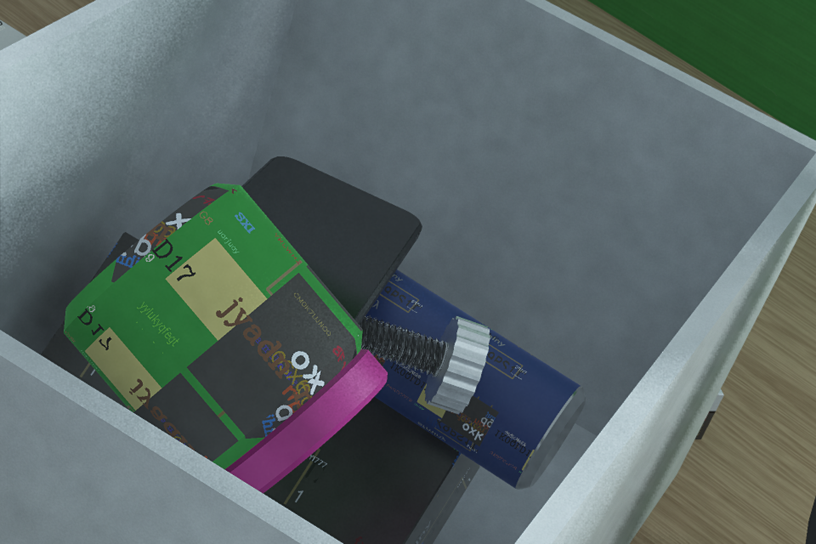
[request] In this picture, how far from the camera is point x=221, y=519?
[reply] 22.9 in
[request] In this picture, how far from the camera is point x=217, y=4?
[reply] 34.5 in
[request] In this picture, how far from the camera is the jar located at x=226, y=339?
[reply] 24.3 in
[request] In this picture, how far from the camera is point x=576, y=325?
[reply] 38.1 in
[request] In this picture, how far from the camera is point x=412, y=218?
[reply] 32.9 in
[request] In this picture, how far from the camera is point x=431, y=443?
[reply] 32.0 in
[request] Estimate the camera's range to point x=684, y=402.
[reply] 31.2 in
